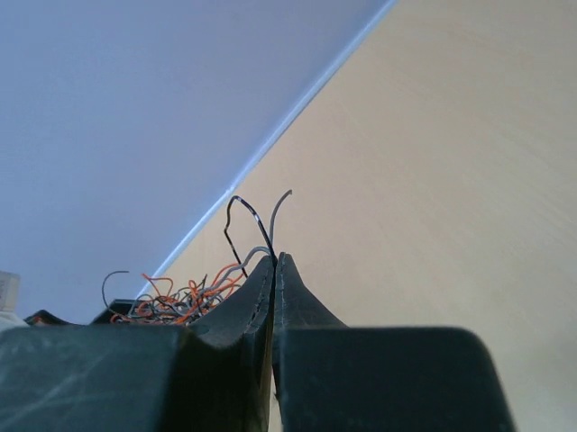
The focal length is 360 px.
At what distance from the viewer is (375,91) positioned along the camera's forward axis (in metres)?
0.47

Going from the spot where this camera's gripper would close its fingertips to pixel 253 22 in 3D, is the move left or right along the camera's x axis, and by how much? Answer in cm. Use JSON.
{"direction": "left", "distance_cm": 5.2}

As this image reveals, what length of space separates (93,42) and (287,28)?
0.973 feet

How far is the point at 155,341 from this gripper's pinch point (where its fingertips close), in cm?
11.6

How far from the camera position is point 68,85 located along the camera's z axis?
0.56 meters

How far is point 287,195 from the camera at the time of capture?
51.4 cm

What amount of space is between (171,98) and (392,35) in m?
0.36

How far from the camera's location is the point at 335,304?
343 mm

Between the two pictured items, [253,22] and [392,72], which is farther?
[253,22]

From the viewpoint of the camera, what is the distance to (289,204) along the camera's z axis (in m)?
0.50

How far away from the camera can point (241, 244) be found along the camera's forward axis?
0.56 metres

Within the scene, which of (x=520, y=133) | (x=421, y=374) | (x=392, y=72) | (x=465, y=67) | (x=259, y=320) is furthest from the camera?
(x=392, y=72)

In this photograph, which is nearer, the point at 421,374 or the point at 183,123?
the point at 421,374

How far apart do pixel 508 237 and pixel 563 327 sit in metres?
0.07

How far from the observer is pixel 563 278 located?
0.21 meters

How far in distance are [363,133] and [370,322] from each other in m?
0.24

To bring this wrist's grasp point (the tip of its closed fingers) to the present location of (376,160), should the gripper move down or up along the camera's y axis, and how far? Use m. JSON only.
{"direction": "up", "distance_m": 0.084}

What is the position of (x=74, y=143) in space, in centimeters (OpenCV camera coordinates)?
(-37.8, -13.2, 61.7)

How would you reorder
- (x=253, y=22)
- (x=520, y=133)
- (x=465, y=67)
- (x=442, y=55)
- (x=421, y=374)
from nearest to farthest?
(x=421, y=374) < (x=520, y=133) < (x=465, y=67) < (x=442, y=55) < (x=253, y=22)

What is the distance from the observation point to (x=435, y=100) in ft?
1.21

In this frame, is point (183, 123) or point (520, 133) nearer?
point (520, 133)

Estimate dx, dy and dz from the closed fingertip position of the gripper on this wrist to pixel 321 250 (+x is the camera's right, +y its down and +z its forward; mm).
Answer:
(40, 17, 249)

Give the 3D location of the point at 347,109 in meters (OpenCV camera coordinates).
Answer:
(0.080, -0.153, 0.498)

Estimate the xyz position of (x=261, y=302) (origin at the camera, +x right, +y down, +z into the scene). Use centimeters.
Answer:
(-0.8, 2.2, 9.4)

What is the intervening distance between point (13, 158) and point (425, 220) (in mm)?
682

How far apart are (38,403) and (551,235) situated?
27.2 centimetres

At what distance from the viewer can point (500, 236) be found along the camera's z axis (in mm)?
251
